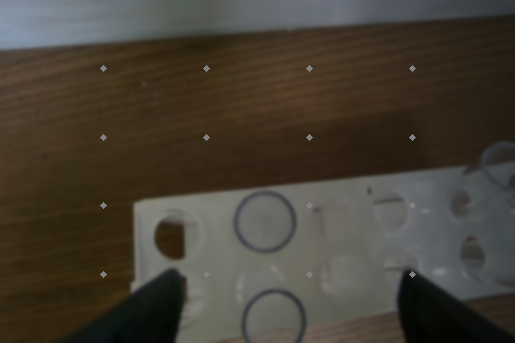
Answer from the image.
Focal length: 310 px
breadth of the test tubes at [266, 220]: 2.4 centimeters
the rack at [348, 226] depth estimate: 12.5 centimeters
